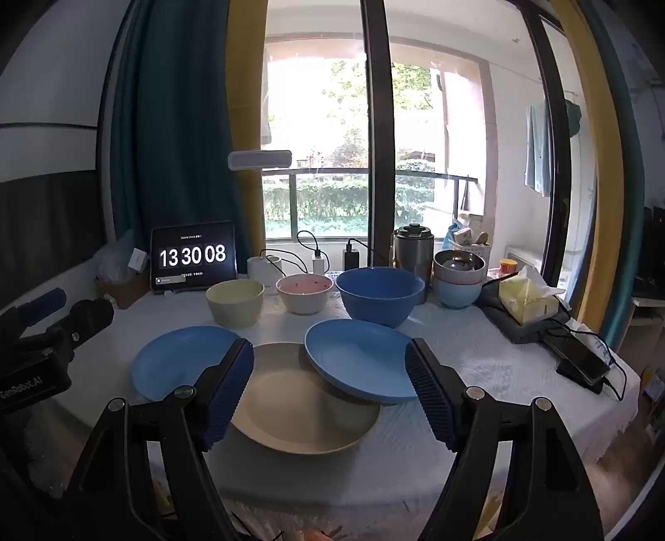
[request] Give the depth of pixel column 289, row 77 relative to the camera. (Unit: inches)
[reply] 67.9in
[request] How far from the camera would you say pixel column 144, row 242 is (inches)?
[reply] 26.3in
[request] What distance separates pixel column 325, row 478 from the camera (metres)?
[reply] 0.187m
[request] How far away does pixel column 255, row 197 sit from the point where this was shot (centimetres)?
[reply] 63.6cm
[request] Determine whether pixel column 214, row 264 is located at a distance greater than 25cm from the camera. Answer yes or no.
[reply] Yes
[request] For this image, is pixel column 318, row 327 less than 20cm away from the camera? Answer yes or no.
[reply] No
